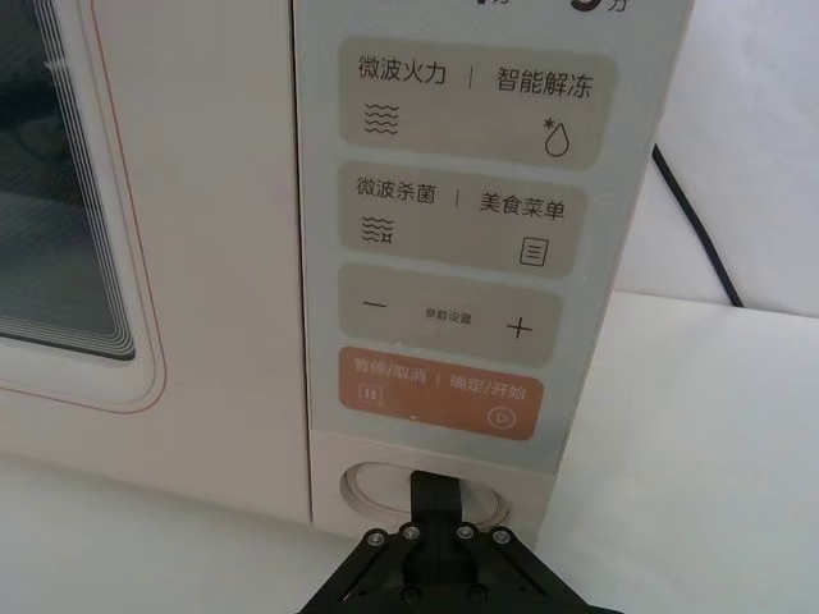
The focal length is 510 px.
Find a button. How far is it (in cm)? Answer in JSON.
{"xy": [385, 488], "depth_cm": 17.1}
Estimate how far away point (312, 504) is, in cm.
18.0
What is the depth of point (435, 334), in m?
0.135
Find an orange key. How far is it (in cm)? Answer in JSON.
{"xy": [438, 394], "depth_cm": 14.5}
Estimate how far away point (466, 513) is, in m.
0.173
